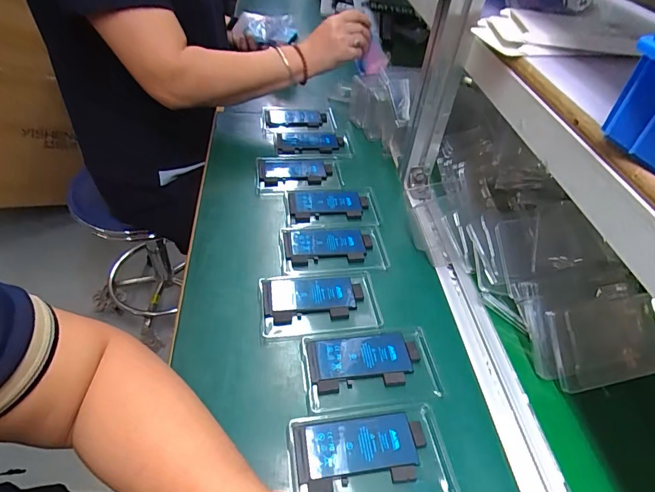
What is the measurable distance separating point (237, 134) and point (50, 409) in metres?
0.520

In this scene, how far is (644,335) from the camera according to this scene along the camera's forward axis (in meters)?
0.402

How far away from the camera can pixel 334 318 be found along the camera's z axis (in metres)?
0.427

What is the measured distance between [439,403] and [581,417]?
0.153 m

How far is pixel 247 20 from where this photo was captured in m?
0.848

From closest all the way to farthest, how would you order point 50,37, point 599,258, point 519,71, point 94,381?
point 94,381 → point 519,71 → point 599,258 → point 50,37

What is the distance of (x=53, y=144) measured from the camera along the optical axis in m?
1.257

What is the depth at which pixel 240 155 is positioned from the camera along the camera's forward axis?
2.250ft

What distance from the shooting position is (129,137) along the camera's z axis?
0.713 meters

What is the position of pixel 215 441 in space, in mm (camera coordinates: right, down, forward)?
(-80, 139, 285)

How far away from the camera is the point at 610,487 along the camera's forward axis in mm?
389

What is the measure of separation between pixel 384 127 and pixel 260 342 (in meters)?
0.437

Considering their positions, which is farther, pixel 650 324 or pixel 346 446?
pixel 650 324

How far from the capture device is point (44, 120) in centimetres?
120.1

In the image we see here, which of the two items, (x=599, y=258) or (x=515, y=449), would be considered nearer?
(x=515, y=449)

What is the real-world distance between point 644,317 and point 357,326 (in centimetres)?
28.8

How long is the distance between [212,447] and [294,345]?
137mm

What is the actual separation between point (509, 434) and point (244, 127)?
592 millimetres

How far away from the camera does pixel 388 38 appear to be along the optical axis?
1.033m

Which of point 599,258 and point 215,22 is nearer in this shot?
point 599,258

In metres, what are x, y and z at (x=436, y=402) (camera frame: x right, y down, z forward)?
(0.101, 0.145, 0.371)

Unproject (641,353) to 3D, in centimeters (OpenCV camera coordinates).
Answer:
(31.5, 10.8, 40.2)

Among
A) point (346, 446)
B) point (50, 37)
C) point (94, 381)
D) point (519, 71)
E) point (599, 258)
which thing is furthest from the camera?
point (50, 37)
